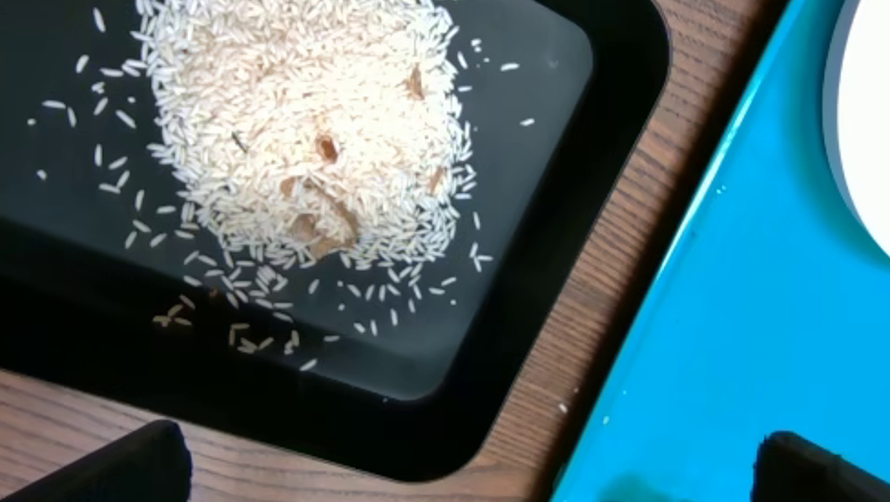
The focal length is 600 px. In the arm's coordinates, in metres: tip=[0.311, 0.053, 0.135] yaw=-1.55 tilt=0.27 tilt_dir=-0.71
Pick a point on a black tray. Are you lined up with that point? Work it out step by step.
Black tray: pixel (28, 296)
Going straight down, the gripper lands at: (406, 241)
Gap right in the image: about -0.132 m
Gap up in the image: about -0.015 m
Image right, in the arm's axes = (cos(yaw), sin(yaw)) = (cos(-1.55), sin(-1.55)) = (0.021, -1.000)
Image up, in the arm's axes = (-sin(yaw), cos(yaw)) = (1.000, 0.021)
Move = gap right * image right + gap up * image up = -0.132 * (0.021, -1.000) + (-0.015) * (1.000, 0.021) = (-0.018, 0.132) m
New position = tip + move = (0.311, 0.053) + (-0.018, 0.132) = (0.293, 0.185) m
Length of the move = sqrt((-0.018)^2 + 0.132^2) = 0.133 m
Lined up (within 0.02 m)? 0.133 >= 0.02, so no
